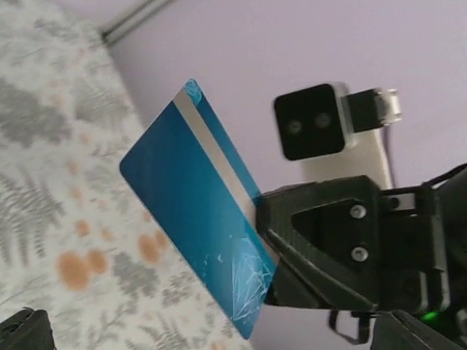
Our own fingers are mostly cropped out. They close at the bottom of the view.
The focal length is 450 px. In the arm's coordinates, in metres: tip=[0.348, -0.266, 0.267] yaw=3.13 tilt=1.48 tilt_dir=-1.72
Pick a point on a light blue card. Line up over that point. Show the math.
Light blue card: at (180, 167)
Where the gripper would land: below the picture
Error right in the picture ~ -0.003 m
Error up in the picture ~ 0.072 m
Picture right, in the arm's axes = (cos(yaw), sin(yaw)) = (cos(3.13), sin(3.13)) = (-1.000, 0.012)
Picture up, in the arm's axes = (-sin(yaw), cos(yaw)) = (-0.012, -1.000)
Move = error right * picture right + error up * picture up = -0.003 * (-1.000, 0.012) + 0.072 * (-0.012, -1.000) = (0.002, -0.072) m
Target = tip + move = (0.348, -0.266) + (0.002, -0.072) = (0.350, -0.338) m
Distance to move = sqrt(0.002**2 + (-0.072)**2) = 0.072 m
Already lined up (within 0.02 m)? 0.072 >= 0.02, so no
